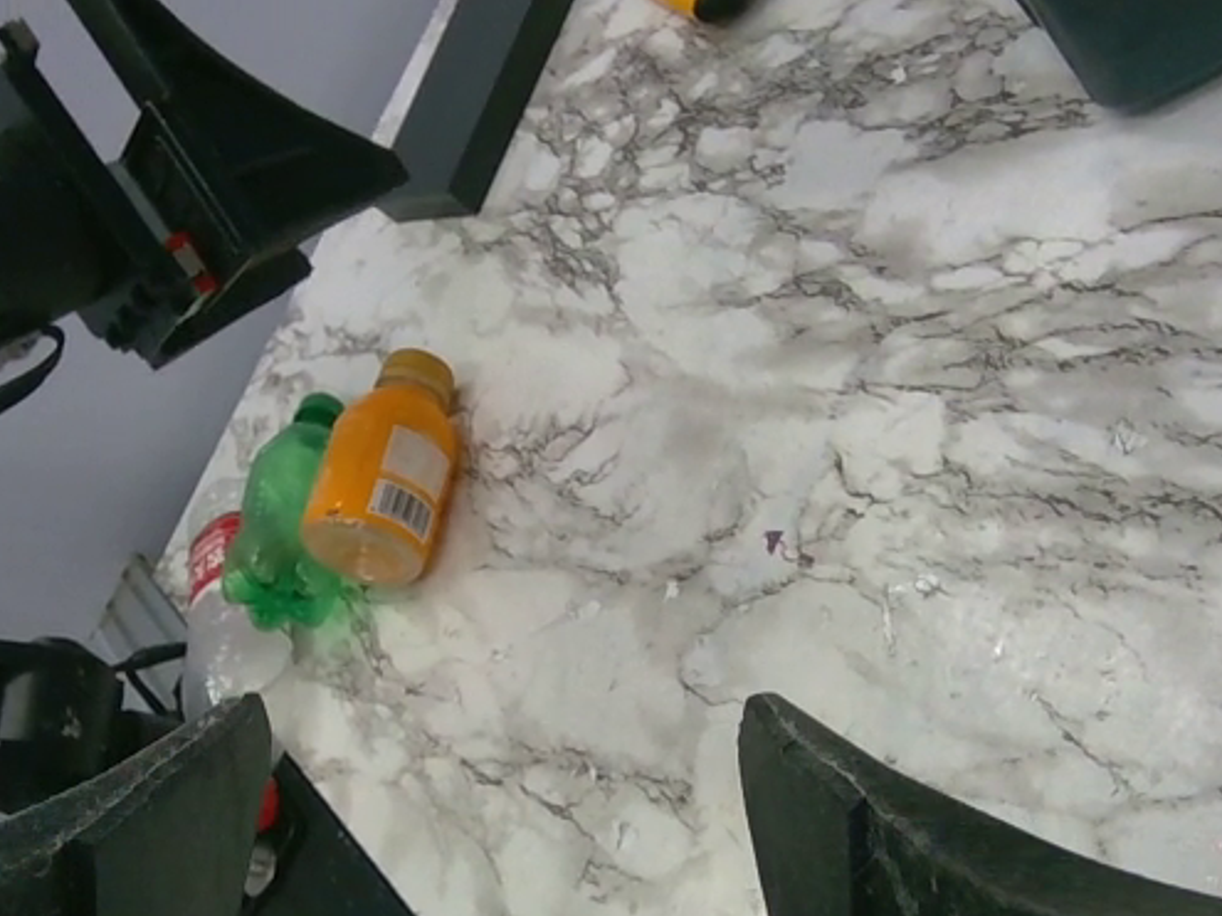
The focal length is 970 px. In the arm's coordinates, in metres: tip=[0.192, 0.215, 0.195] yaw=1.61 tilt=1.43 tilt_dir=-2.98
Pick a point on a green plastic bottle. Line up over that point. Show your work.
Green plastic bottle: pixel (275, 581)
Going straight down, the gripper lands at: (971, 893)
Gap right in the image: about -0.295 m
Gap up in the image: about 0.196 m
Image right, in the arm's axes = (cos(yaw), sin(yaw)) = (cos(1.61), sin(1.61)) = (-0.039, 0.999)
Image up, in the arm's axes = (-sin(yaw), cos(yaw)) = (-0.999, -0.039)
Move = gap right * image right + gap up * image up = -0.295 * (-0.039, 0.999) + 0.196 * (-0.999, -0.039) = (-0.184, -0.302) m
New position = tip + move = (0.192, 0.215) + (-0.184, -0.302) = (0.008, -0.087) m
Length of the move = sqrt((-0.184)^2 + (-0.302)^2) = 0.354 m
Lined up before moving (within 0.02 m)? 0.354 >= 0.02, so no
